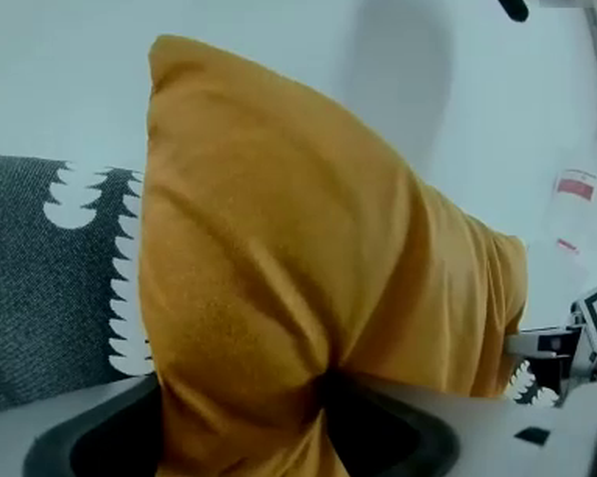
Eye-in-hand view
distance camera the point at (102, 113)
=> Looks like 15.9 cm.
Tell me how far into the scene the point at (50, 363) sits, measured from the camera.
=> I'd say 11.6 cm.
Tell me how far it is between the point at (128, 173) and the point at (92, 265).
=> My estimate is 8.7 cm.
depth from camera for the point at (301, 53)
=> It's 22.3 cm away.
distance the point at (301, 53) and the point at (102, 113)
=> I get 20.9 cm.
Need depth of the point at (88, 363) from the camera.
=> I'd say 13.4 cm.
